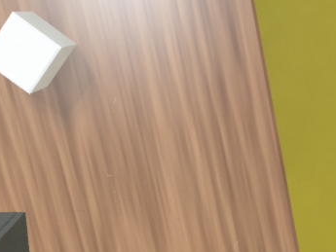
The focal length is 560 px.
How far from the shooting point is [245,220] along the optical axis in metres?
0.331

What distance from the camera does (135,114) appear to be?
0.325 m

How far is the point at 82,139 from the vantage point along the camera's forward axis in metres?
0.332

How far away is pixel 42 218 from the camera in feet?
1.133

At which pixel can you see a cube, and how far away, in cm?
(28, 51), 29.4 cm

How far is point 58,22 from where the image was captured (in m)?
0.320

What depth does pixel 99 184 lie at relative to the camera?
337 mm

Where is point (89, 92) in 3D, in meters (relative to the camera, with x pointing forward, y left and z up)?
(0.326, 0.045, 0.019)

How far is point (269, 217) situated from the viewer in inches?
12.93

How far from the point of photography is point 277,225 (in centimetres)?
32.9
